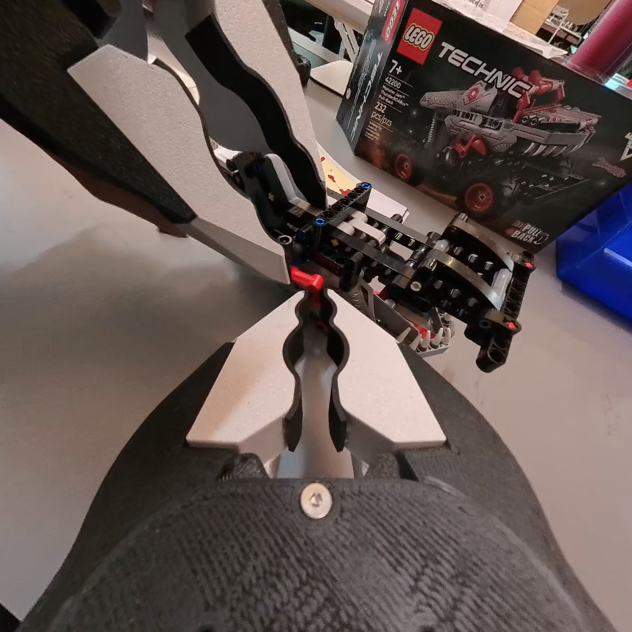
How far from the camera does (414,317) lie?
146 millimetres

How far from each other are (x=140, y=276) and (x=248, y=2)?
0.154m

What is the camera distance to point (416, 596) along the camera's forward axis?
0.129 feet

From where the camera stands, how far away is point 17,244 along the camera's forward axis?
6.68 inches

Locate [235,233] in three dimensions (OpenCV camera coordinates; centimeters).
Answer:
(-3.1, -3.2, 10.1)

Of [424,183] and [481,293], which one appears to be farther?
[424,183]

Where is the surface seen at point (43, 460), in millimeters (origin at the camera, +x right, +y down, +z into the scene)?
(-125, 66, 121)

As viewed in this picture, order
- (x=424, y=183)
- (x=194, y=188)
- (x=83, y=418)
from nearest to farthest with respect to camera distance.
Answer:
1. (x=194, y=188)
2. (x=83, y=418)
3. (x=424, y=183)

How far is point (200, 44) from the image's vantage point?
0.091 m

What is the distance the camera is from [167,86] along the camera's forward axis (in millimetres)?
75

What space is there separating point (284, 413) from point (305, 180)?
0.388ft

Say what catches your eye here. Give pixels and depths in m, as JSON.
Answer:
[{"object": "model", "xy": [444, 273], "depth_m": 0.115}, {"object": "blue bin", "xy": [598, 256], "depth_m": 0.269}, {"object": "Lego box", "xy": [479, 119], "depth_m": 0.266}]

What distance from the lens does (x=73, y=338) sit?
0.493ft

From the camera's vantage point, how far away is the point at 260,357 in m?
0.087

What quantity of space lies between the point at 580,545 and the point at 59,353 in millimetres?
324

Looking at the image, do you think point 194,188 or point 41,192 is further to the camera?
point 41,192

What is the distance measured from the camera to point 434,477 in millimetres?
57
